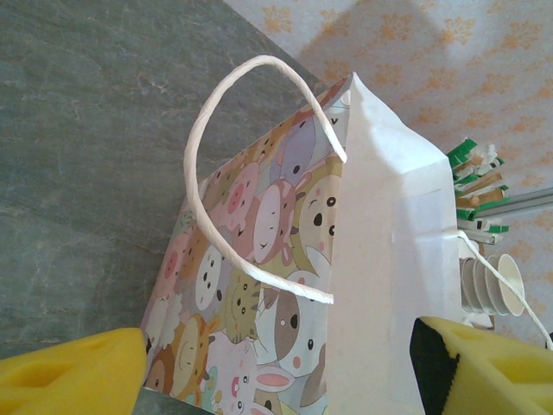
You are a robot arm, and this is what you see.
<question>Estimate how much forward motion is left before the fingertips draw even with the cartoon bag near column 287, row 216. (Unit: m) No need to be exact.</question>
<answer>About 0.11 m.</answer>
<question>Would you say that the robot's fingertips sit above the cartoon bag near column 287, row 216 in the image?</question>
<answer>Nope.</answer>
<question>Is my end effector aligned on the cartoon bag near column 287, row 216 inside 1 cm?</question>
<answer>Nope.</answer>
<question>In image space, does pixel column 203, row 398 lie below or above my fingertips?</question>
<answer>Below.</answer>
